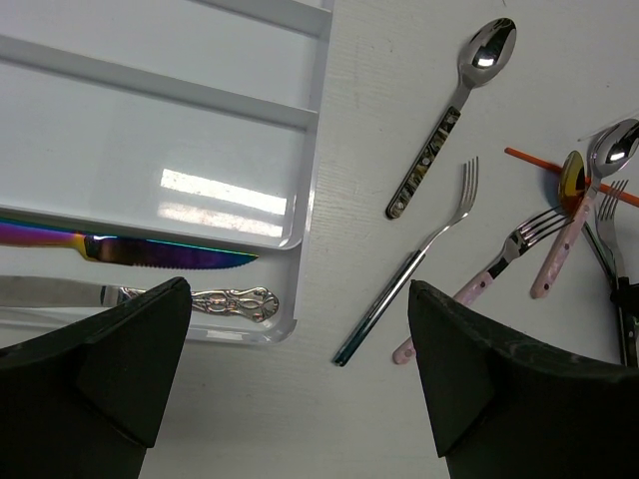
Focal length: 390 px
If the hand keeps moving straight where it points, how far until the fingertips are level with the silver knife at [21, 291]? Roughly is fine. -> Roughly 5 centimetres.
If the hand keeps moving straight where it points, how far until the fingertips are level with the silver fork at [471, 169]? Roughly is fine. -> Roughly 20 centimetres.
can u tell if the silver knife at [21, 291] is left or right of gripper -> Confirmed: left.
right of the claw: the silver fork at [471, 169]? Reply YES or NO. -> YES
